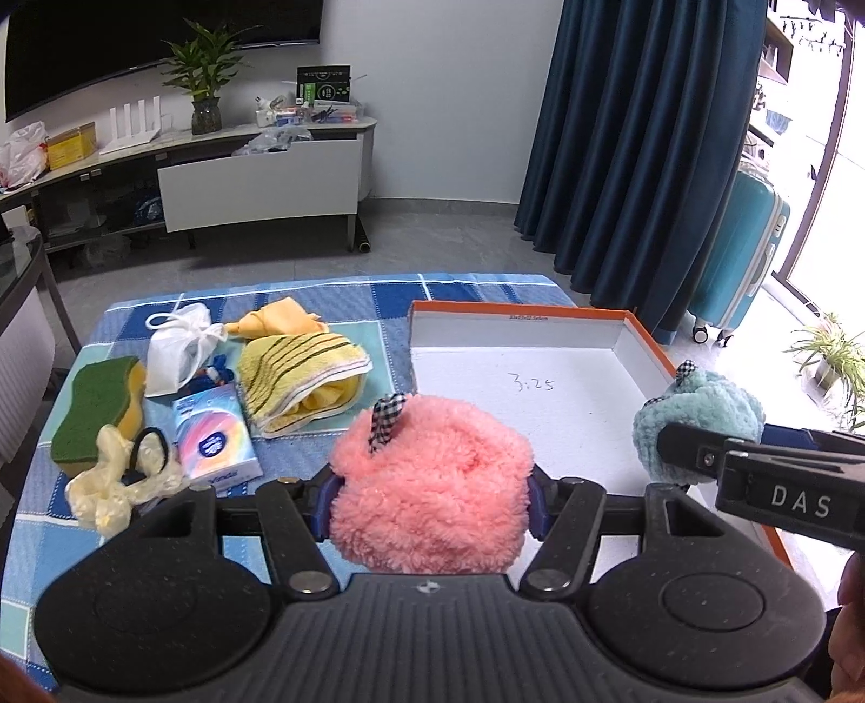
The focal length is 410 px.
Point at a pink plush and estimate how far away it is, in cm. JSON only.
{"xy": [429, 486], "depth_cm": 10.2}
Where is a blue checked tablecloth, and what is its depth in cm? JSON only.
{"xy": [346, 302], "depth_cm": 40.2}
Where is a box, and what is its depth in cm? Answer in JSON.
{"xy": [621, 336], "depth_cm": 37.5}
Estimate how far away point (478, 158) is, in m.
1.49
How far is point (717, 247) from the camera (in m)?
1.00
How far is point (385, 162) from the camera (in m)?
1.42
